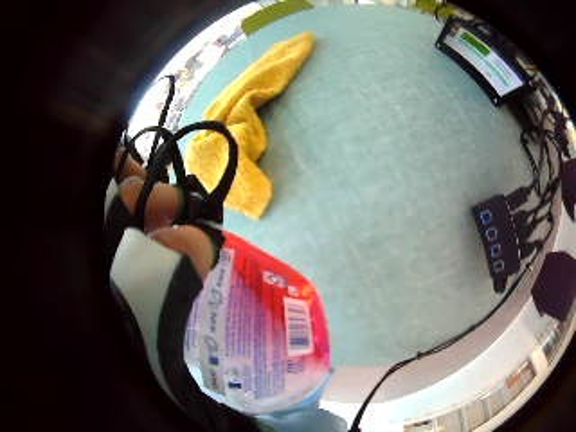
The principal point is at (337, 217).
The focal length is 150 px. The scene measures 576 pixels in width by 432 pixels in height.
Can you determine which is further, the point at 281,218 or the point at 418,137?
the point at 281,218

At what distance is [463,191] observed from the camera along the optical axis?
0.114m

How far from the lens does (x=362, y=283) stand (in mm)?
160

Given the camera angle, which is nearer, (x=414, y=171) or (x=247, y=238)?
(x=414, y=171)

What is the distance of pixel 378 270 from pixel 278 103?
23.3cm

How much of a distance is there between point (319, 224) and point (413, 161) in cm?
11.5

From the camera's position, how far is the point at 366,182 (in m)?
0.137

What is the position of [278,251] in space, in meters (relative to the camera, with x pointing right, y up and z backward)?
(-0.076, -0.042, -0.176)

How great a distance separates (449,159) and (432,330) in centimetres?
24.0

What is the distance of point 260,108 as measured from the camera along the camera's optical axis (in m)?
0.140

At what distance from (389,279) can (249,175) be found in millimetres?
185

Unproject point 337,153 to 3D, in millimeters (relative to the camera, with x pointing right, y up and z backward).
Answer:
(0, 63, -136)

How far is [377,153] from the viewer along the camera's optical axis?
0.129 m

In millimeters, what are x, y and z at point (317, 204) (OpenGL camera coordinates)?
(-21, 14, -152)

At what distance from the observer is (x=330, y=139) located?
0.134 m

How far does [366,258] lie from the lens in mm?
154

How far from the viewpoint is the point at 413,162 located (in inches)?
4.86

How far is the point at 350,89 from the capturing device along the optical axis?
0.121 meters

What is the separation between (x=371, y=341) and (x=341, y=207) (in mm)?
211

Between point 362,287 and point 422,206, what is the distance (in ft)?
0.367

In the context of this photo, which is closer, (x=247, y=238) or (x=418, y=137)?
(x=418, y=137)
